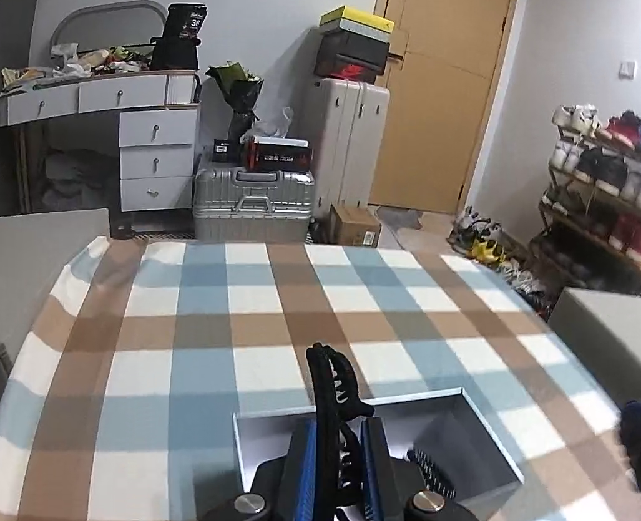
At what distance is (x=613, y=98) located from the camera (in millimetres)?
1402

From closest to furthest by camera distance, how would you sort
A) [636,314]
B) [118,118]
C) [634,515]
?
[634,515] → [636,314] → [118,118]

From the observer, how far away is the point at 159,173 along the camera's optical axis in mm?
1581

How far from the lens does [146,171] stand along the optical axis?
1.560 metres

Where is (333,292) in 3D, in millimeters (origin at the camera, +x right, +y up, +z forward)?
(18, -44, 517)

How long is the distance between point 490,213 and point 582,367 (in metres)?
2.130

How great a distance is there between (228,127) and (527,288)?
1654 mm

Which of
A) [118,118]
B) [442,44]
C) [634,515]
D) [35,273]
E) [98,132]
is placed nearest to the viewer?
[634,515]

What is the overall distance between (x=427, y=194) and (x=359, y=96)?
42.63 inches

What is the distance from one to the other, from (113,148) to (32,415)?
189.4cm

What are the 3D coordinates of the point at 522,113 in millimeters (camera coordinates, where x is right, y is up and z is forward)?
(1235, 990, 2079)

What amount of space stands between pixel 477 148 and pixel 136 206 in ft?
6.831

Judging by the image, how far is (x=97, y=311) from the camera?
0.403 metres

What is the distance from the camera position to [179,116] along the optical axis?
4.905ft

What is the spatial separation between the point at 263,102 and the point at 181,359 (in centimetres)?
190.2

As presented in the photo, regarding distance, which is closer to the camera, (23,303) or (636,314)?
(23,303)

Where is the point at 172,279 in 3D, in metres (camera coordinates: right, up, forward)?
(-0.198, -0.019, 0.491)

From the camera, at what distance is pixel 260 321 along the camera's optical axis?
1.420 ft

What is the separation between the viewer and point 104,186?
166.2 centimetres

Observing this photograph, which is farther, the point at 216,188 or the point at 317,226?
the point at 317,226

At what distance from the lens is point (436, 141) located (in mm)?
2323

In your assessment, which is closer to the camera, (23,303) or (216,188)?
(23,303)

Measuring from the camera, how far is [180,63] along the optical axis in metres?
1.441
